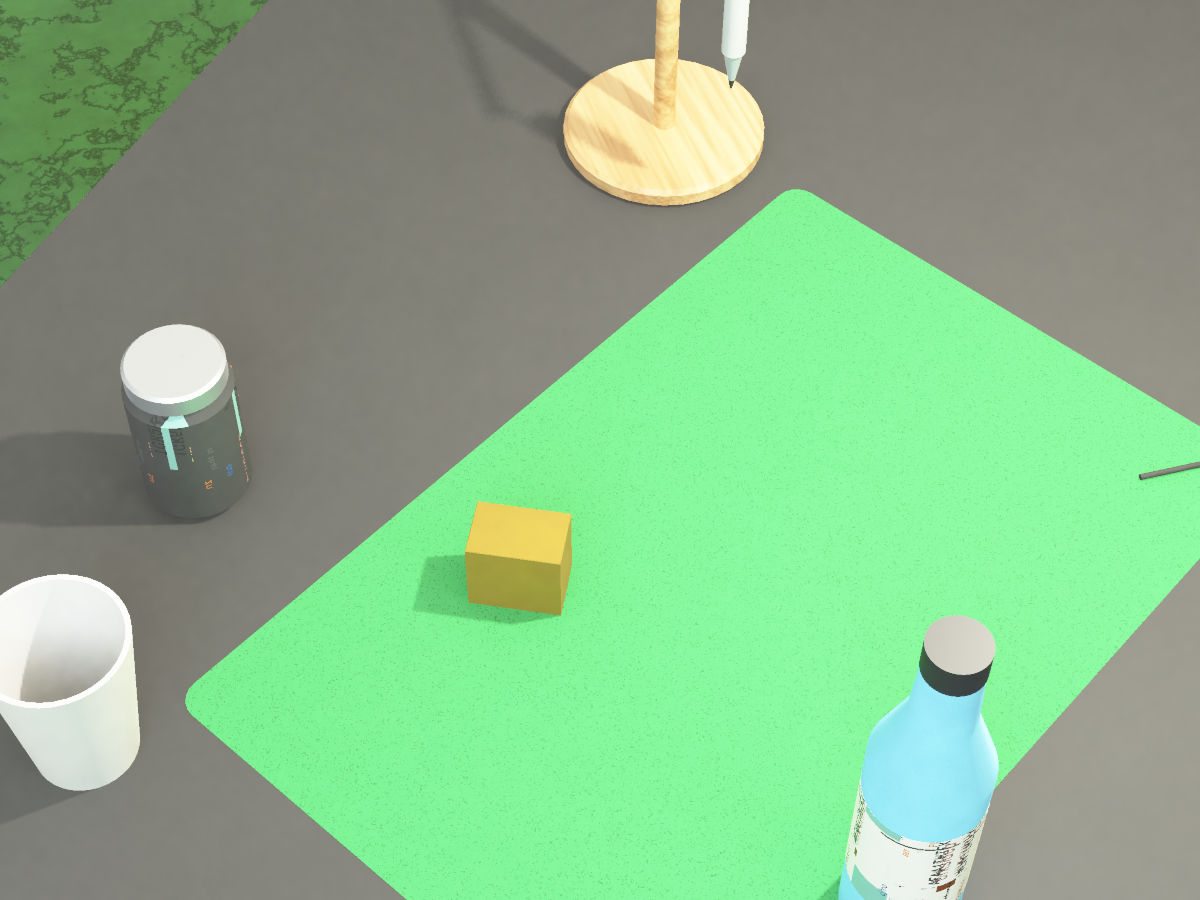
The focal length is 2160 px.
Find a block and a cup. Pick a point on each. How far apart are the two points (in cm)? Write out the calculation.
Block: pixel (519, 558), depth ≈ 115.7 cm
Cup: pixel (62, 662), depth ≈ 112.7 cm
Difference across the image ≈ 24.4 cm
Depth difference = 115.7 - 112.7 = 3.0 cm
Straight-line distance = sqrt(difference across the image^2 + depth difference^2) = sqrt(24.4^2 + 3.0^2) = 24.6 cm
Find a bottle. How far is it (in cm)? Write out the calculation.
Location: (926, 776)
Edge pixels: (866, 751), (996, 776)
Size in pixels = sqrt((996 - 866)^2 + (776 - 751)^2) = 132 px
Actual size ≈ 5.8 cm
Depth = focal length * actual size / size in pixels = 2160 * 5.8 / 132 = 94.9 cm
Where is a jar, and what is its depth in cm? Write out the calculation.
Location: (185, 421)
Edge pixels: (163, 326), (210, 515)
Size in pixels = sqrt((210 - 163)^2 + (515 - 326)^2) = 195 px
Actual size ≈ 11.4 cm
Depth = focal length * actual size / size in pixels = 2160 * 11.4 / 195 = 126.3 cm
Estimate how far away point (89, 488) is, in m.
1.247
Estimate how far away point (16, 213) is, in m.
2.529
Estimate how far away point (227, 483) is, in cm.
121.6
